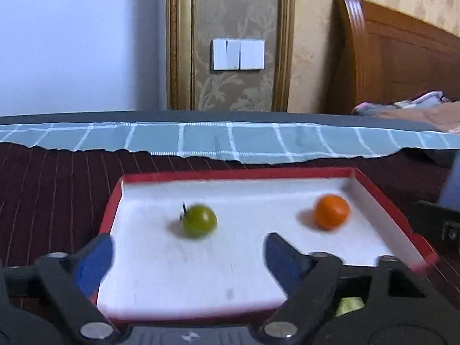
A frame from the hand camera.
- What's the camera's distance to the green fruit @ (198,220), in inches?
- 12.2 inches
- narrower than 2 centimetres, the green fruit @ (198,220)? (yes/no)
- no
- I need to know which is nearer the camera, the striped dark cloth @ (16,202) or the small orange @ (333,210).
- the small orange
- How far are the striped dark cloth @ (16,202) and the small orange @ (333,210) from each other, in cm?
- 38.9 centimetres
